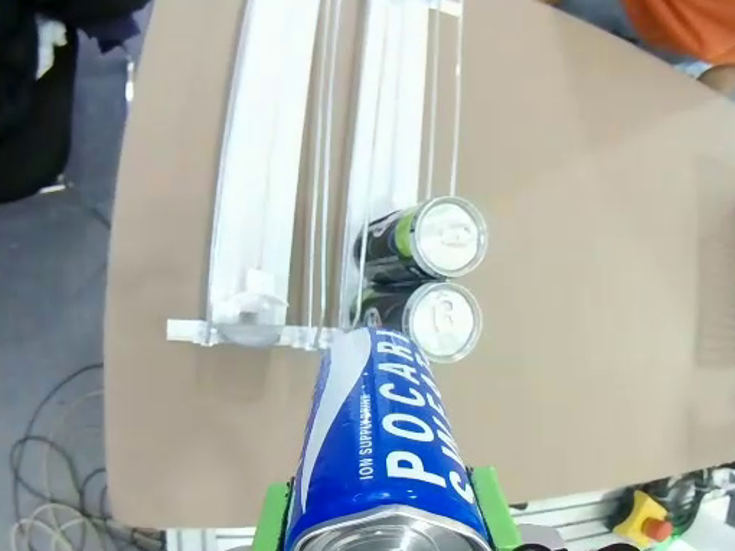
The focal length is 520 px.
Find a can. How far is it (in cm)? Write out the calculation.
Pixel: (435, 238)
Endpoints: (421, 204), (428, 278)
Size in the image = √((428 - 421)² + (278 - 204)²) = 74 px
True size ≈ 5.0 cm
Distance from the camera = focal length × true size / size in the image = 520 × 5.0 / 74 = 35.1 cm
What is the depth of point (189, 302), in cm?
43.2
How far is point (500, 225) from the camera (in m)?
0.52
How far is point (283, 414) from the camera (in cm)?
46.5
